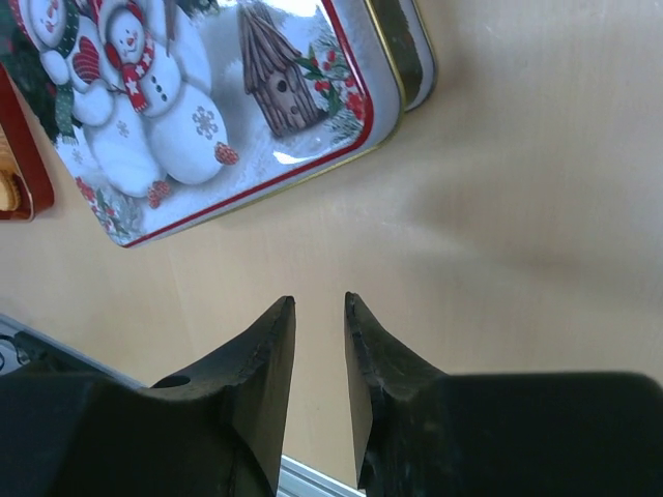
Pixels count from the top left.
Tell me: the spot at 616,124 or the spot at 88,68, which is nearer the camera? spot at 616,124
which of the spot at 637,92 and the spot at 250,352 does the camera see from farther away spot at 637,92
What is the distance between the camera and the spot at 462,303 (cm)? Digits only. 18.5
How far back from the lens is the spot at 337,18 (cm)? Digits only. 10.6
